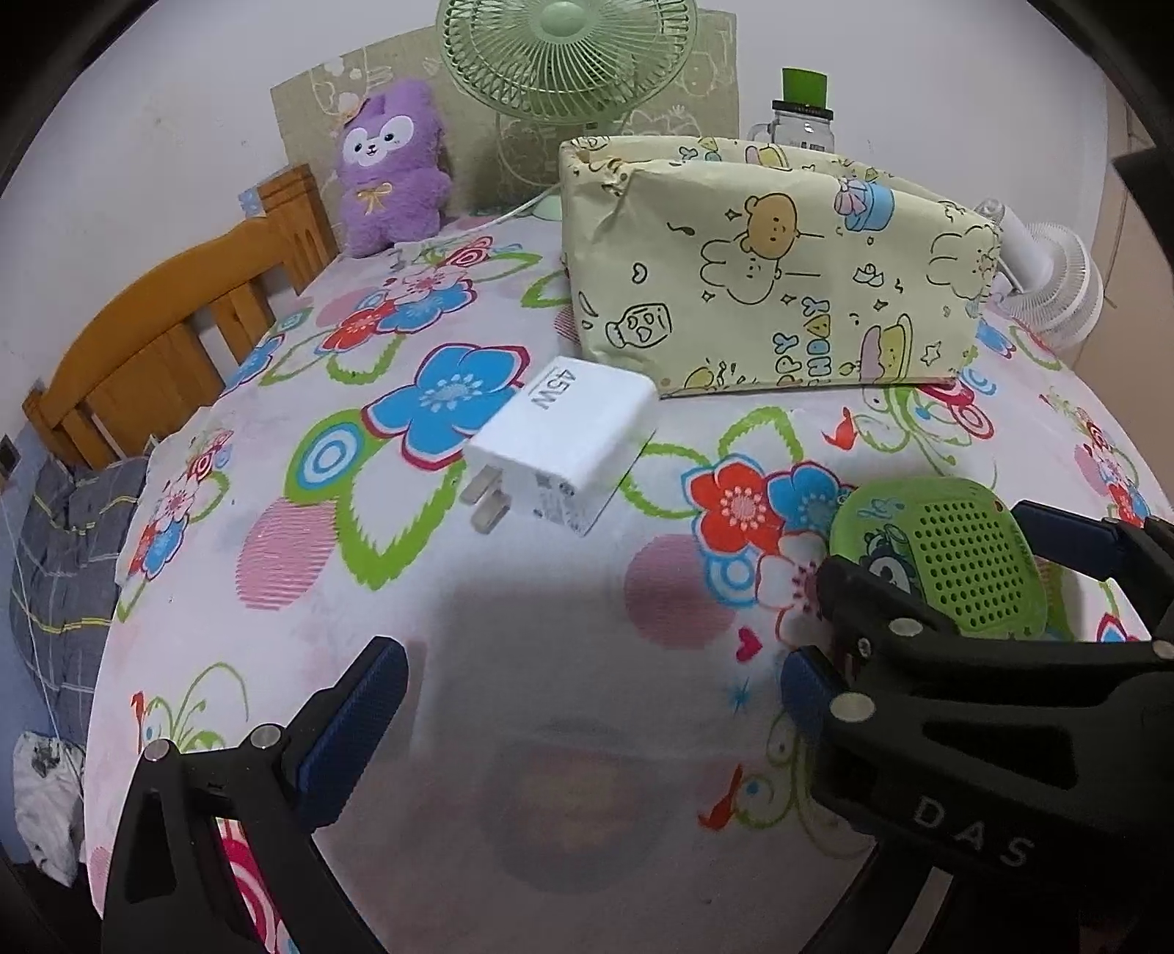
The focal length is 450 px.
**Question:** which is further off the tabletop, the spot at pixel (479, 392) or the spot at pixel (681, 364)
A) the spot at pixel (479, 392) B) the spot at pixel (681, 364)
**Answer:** B

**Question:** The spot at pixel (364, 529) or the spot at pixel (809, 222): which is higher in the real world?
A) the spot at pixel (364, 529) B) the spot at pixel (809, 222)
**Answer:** B

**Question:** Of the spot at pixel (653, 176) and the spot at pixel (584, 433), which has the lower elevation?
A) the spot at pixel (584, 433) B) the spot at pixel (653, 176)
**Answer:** A

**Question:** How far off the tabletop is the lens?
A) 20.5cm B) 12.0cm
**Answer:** B

